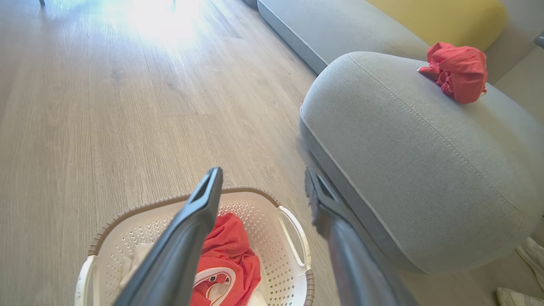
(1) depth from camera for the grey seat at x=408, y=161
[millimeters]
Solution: 430 mm
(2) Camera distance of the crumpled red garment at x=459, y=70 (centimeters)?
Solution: 42.1 cm
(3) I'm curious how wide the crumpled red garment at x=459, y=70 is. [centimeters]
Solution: 13.5 cm
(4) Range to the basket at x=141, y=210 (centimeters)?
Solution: 30.9 cm
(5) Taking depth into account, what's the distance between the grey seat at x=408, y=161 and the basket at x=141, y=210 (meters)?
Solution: 0.499 m
